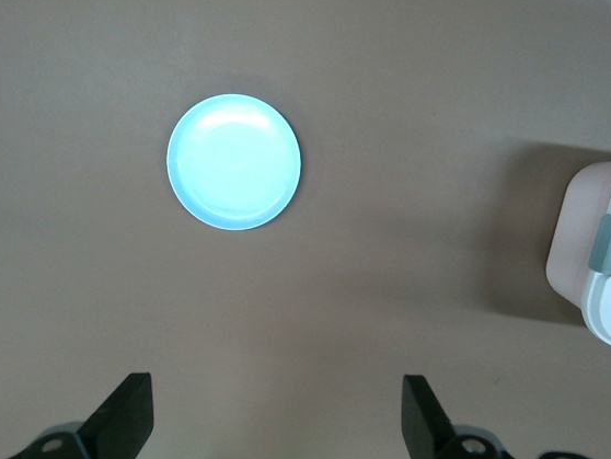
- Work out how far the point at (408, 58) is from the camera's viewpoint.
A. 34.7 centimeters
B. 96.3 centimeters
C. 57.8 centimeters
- C
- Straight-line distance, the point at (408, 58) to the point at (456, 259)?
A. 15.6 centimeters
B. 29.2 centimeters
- B
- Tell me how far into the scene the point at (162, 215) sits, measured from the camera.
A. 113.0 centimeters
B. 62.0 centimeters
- B
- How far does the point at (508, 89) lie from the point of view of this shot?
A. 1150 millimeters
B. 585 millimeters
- B
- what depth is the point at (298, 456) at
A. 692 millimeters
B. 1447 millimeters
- A
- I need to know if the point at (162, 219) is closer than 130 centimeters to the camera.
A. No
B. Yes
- B
